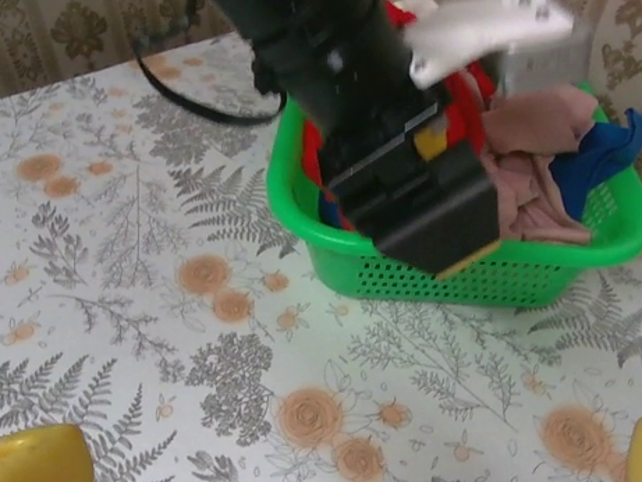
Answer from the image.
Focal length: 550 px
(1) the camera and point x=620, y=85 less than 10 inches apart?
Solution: No.
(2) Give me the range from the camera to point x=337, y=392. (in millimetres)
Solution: 362 millimetres.
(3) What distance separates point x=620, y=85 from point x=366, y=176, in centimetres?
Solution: 42.5 centimetres.
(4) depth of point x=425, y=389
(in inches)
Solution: 14.3 inches.
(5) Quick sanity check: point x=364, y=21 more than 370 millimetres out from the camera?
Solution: No.
